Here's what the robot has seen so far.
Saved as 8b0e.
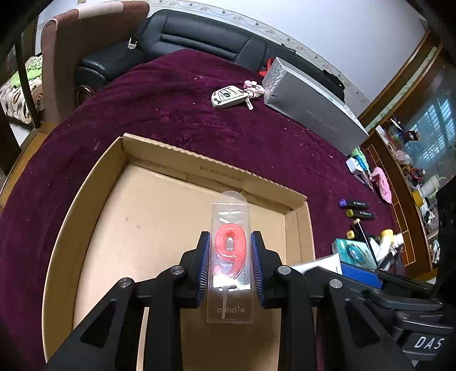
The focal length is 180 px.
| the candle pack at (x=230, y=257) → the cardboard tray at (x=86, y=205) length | 11.2 centimeters. |
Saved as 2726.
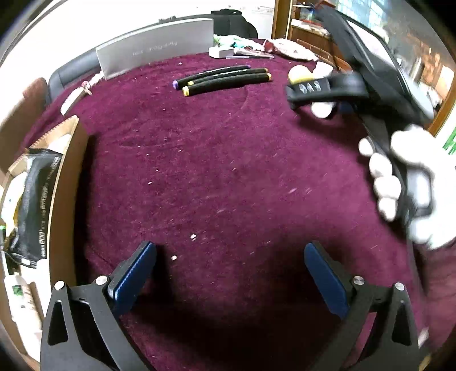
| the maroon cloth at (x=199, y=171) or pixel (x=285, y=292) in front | Pixel (x=285, y=292). |
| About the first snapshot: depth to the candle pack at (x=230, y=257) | 11.1 centimeters. |
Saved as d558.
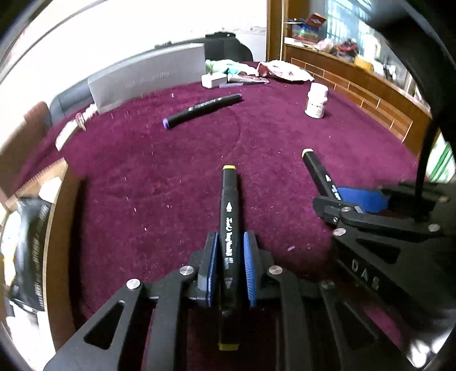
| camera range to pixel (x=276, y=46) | 109.0 centimeters. |
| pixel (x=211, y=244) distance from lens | 9.7 centimeters. |
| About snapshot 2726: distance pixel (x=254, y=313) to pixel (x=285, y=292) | 2.4 centimeters. |
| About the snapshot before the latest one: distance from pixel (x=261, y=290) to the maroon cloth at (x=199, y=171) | 10.3 centimeters. |
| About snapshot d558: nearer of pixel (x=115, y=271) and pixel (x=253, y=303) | Pixel (x=253, y=303). |
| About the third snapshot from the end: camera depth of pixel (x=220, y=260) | 11.0 centimeters. |
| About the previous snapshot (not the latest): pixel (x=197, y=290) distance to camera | 9.8 centimeters. |
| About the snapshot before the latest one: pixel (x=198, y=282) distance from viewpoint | 10.0 centimeters. |
